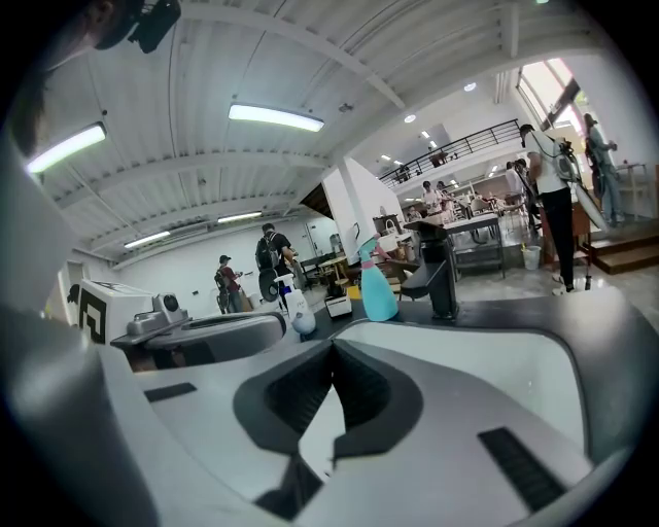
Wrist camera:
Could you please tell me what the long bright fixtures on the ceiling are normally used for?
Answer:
They are normally used to light up the room.
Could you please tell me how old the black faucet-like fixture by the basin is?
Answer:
Sorry, the photo can't show its age.
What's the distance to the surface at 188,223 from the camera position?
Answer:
10.9 feet
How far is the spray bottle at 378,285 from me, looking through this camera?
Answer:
1.2 feet
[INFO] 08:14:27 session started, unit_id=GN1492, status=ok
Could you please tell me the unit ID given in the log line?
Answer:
It is GN1492.
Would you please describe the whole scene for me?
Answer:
This is a wide, fisheye view of a large indoor space with white walls and a ribbed white ceiling. A gripper is in the foreground over a white basin set in a dark counter, with bottles standing behind it. Several people, tables and an upper level with a railing can be seen in the background.
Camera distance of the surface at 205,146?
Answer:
5.0 feet
